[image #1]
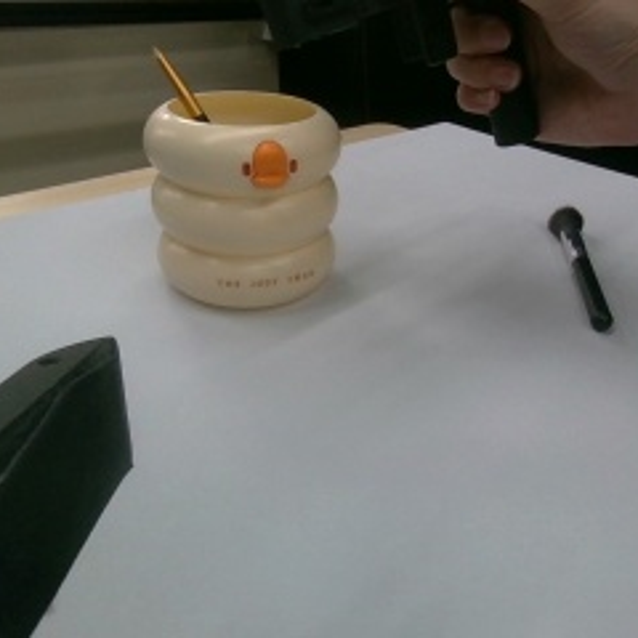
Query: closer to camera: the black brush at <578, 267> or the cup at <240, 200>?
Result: The cup is closest.
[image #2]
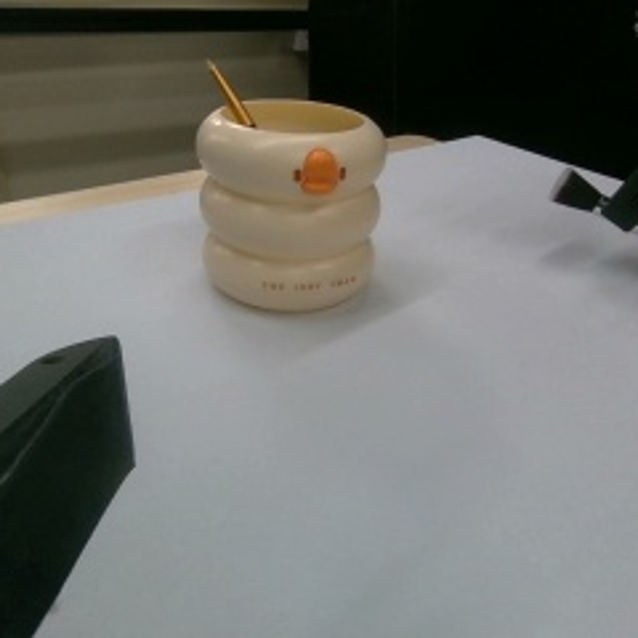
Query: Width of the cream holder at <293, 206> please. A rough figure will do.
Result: Roughly 4 inches.
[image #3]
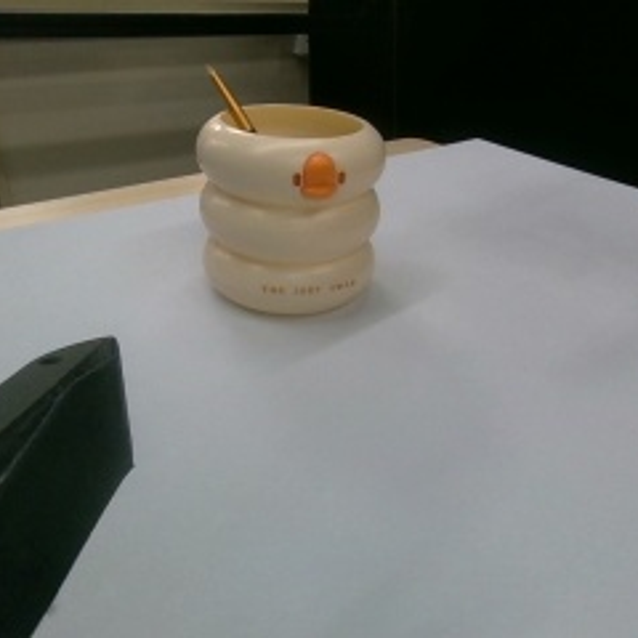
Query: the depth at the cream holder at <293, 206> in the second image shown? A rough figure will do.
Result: 11 inches or so.
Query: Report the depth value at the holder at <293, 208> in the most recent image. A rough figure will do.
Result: Close to 11 inches.
